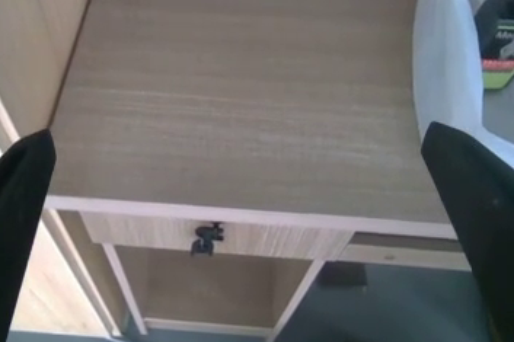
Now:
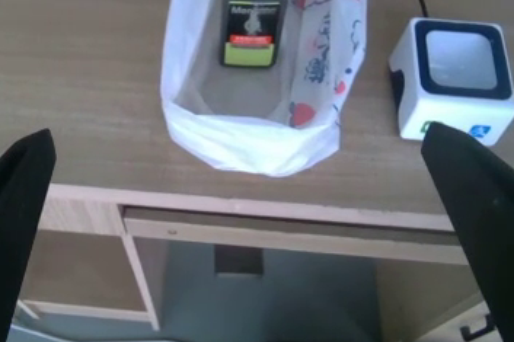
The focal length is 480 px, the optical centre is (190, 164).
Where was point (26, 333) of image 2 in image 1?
out of view
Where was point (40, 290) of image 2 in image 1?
[157, 307]
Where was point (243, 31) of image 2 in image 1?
[496, 55]
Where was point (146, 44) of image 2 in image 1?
[365, 65]
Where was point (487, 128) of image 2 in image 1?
out of view
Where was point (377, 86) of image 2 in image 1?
out of view
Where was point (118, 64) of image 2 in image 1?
[345, 87]
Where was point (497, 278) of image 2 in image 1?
on the gripper
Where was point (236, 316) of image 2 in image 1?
[347, 330]
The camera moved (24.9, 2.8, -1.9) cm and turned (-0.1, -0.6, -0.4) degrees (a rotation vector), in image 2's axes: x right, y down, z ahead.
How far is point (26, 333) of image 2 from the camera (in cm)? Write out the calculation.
In image 1: out of view, so can't triangulate
Estimated depth ≈ 104.3 cm
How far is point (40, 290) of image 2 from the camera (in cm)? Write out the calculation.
In image 1: (157, 307)
Lens distortion: small
With the camera's turn undone = (157, 307) rotated by (0.1, 0.6, 0.4) degrees = (161, 306)
Shift in x = 161 - 40 = 121 px
Pixels from centre = 161 - 190 = -29 px
Depth = (focal length × move right - pixels from centre × move ahead) / shift = (480 × 24.9 - (-29) × (-1.9)) / 121 = (11952 - 55.1) / 121 = 11896.9 / 121 = 98.3 cm
